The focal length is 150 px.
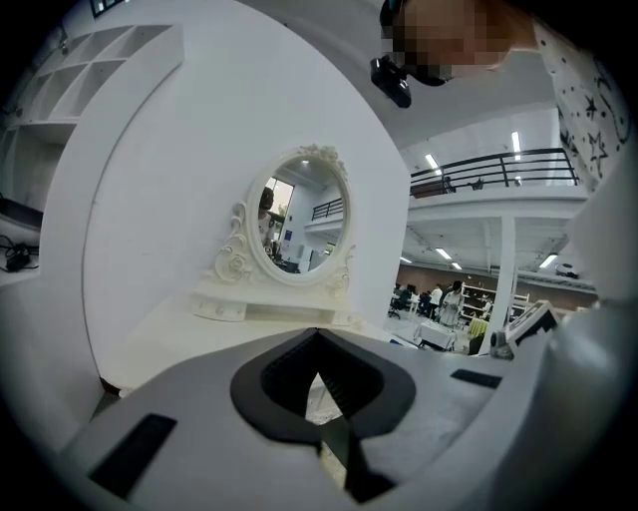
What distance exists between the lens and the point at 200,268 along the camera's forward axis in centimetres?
49.4

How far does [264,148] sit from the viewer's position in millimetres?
555

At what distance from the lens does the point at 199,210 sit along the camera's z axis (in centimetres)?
47.4

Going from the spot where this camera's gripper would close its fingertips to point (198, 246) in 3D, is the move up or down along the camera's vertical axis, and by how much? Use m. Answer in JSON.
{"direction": "up", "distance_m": 0.094}

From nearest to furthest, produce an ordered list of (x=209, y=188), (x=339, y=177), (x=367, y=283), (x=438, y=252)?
1. (x=209, y=188)
2. (x=339, y=177)
3. (x=367, y=283)
4. (x=438, y=252)

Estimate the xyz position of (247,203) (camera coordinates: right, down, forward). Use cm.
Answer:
(-26.8, -20.8, 53.7)

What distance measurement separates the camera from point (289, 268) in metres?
0.672

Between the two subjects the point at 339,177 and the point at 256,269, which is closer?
the point at 256,269

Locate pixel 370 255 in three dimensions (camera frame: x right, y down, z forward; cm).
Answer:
(33.3, -0.5, 90.9)

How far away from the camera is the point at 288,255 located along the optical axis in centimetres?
67.1

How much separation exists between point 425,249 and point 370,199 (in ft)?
16.066

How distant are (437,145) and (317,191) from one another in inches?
209.93

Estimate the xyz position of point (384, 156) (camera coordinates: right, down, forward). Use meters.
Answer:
(0.510, -0.764, 0.965)

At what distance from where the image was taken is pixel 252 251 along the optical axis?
22.12 inches

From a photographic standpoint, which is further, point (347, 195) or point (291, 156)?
point (347, 195)

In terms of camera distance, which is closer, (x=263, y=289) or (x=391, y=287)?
(x=263, y=289)

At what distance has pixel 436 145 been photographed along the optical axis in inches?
126.84

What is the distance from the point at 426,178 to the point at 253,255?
450.7cm

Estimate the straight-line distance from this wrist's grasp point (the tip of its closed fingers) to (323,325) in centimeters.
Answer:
59.3

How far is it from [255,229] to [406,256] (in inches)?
232.02

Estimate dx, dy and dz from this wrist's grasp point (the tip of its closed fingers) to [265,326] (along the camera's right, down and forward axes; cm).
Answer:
(-19.4, 20.1, 39.4)

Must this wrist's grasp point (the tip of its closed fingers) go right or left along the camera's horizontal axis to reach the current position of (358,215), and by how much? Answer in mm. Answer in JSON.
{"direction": "right", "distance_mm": 228}

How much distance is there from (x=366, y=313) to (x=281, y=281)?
63.1cm

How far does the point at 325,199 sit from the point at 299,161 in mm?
225

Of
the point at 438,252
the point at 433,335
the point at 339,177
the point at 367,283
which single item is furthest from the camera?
the point at 438,252

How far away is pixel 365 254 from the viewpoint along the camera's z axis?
881 millimetres

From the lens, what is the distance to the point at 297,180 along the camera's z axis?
2.156 ft
